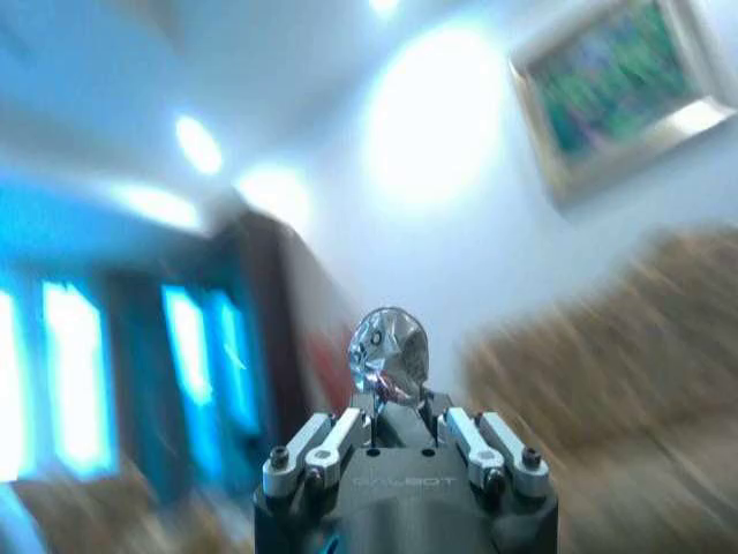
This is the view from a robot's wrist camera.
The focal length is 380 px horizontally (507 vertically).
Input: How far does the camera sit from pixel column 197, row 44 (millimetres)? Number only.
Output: 1947
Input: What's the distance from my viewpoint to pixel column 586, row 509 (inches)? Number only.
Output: 39.8
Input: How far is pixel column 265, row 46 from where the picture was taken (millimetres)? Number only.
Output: 2085
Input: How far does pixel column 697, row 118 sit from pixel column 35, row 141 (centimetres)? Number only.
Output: 327.0
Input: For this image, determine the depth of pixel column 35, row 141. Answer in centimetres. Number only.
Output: 202.9
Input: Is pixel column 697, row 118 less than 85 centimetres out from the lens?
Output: no
